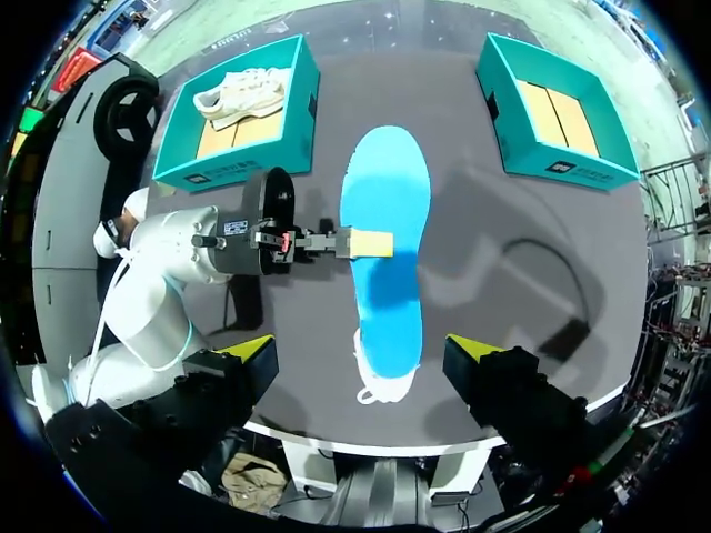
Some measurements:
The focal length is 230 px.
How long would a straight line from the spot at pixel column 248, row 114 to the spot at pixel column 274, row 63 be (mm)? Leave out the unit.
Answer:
147
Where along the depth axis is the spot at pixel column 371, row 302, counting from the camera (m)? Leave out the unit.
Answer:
0.214
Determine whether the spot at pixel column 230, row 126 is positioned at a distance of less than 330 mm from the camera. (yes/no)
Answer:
no
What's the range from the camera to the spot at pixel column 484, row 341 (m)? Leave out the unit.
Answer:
0.391
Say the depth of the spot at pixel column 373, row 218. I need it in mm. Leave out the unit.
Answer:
220
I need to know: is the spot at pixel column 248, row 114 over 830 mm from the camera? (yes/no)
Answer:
no
